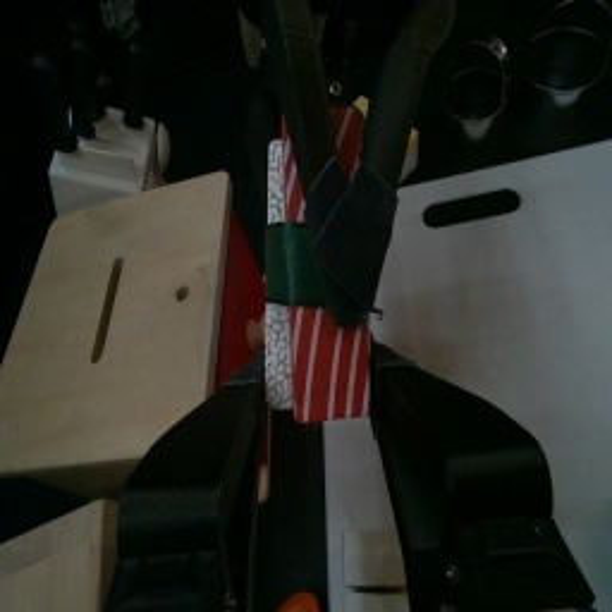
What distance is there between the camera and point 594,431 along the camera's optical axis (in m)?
0.24

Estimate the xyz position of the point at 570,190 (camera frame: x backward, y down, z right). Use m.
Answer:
(-0.315, -0.076, 0.223)

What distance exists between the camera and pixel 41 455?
7.89 inches

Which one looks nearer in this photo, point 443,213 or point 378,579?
point 378,579

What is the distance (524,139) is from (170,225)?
0.32 meters

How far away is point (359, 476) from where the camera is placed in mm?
265

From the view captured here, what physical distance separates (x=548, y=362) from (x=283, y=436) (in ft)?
0.65

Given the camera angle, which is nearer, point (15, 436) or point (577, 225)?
point (15, 436)

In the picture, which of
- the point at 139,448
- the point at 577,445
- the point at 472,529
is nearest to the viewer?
the point at 472,529

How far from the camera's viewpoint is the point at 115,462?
0.629 ft

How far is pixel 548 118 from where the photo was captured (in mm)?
347

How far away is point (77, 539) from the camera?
15.8 centimetres

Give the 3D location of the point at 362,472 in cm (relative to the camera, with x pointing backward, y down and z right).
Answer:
(-26.6, 8.7, 3.9)

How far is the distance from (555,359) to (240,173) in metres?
0.32

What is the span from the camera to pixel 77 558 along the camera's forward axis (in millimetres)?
155

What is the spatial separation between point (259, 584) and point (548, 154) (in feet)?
1.18

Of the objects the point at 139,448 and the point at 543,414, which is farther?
the point at 543,414

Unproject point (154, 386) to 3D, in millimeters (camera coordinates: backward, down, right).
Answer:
(-202, 31, -83)

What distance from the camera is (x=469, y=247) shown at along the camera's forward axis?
1.036ft

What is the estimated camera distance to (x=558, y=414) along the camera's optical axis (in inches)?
9.96

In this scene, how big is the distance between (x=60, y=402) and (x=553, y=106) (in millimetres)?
436

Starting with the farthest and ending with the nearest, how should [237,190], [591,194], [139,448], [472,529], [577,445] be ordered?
[237,190], [591,194], [577,445], [139,448], [472,529]

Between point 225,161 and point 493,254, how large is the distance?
286mm
